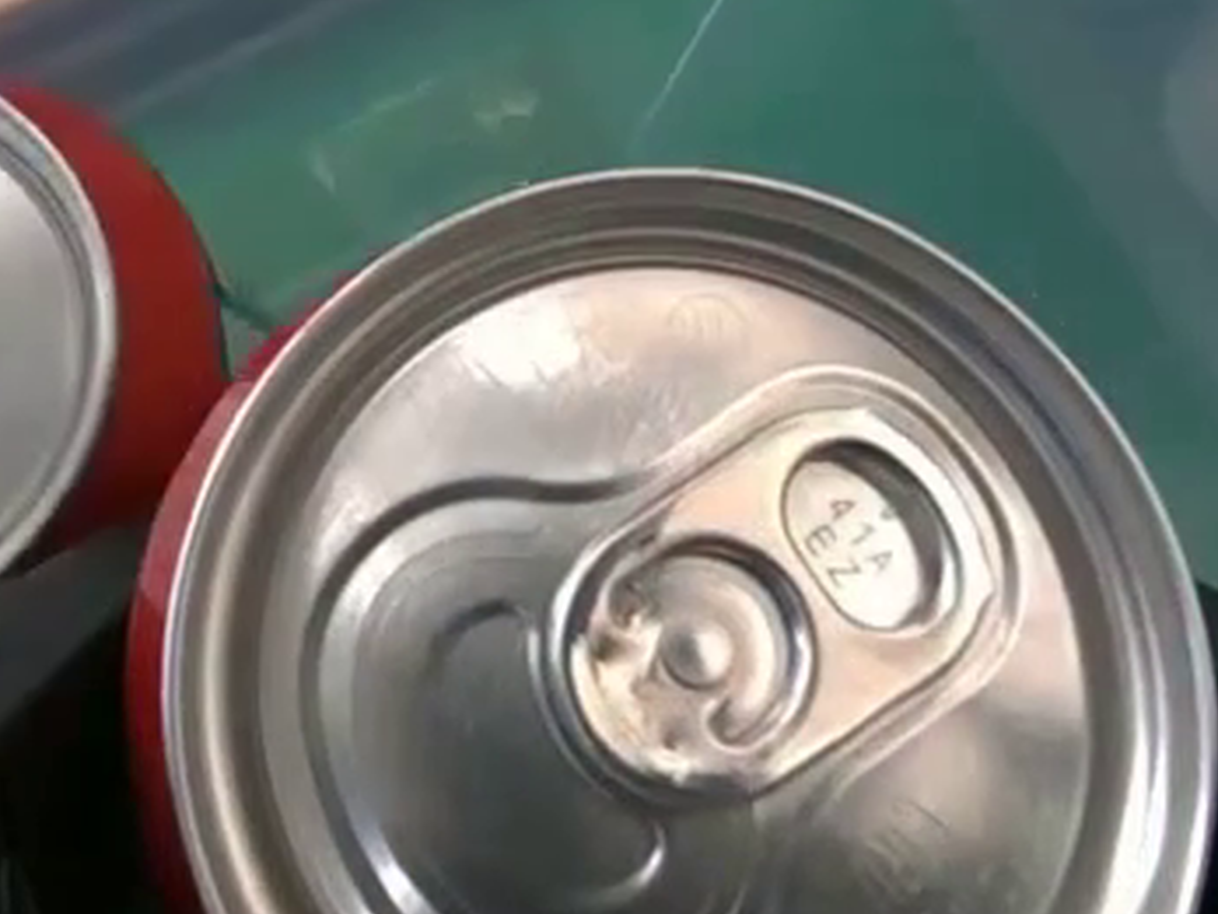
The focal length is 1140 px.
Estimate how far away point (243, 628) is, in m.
0.066
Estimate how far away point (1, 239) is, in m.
0.101
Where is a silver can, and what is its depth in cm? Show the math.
Location: (687, 646)
Edge pixels: (182, 558), (1176, 553)
Apparent span = √((1176 − 182)² + (558 − 553)²) = 994 px
True span ≈ 5.8 cm
Depth = focal length × true span / apparent span = 1140 × 5.8 / 994 = 6.7 cm
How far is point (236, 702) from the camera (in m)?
0.064
